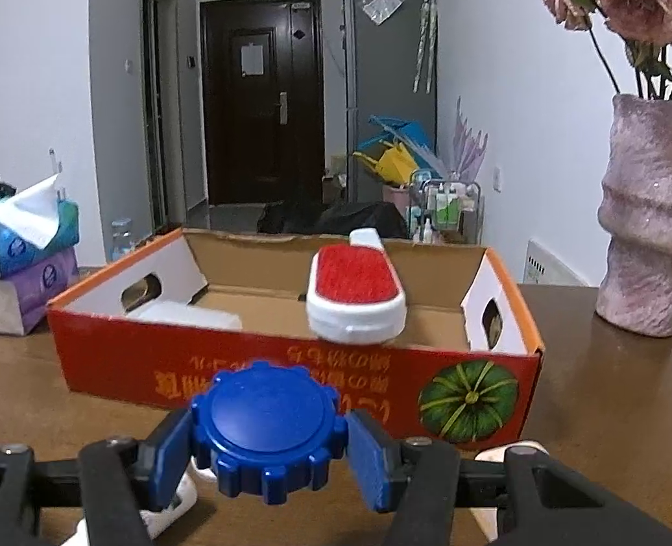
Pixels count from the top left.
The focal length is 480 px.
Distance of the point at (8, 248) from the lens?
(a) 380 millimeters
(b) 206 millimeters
a

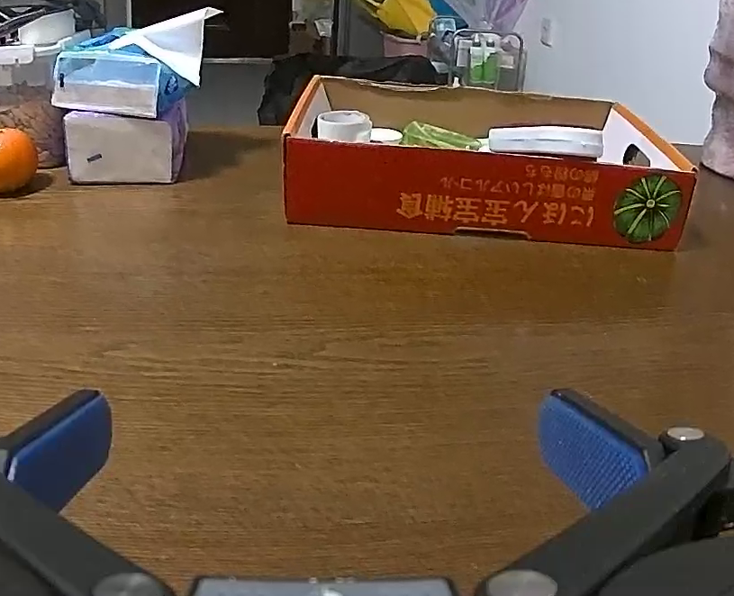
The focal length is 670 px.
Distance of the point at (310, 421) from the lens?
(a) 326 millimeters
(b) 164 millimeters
a

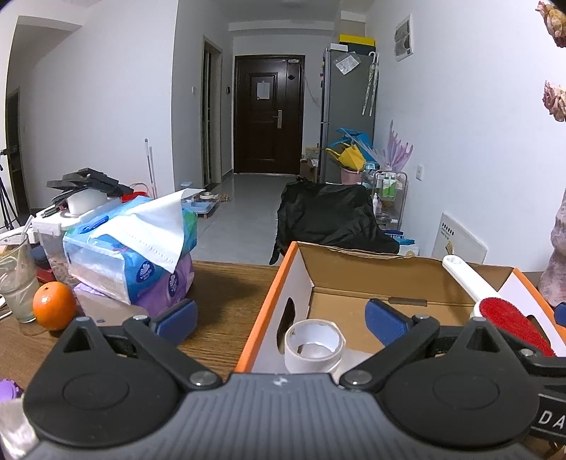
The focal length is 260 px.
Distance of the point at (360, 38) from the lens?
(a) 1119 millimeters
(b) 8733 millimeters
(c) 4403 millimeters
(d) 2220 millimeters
d

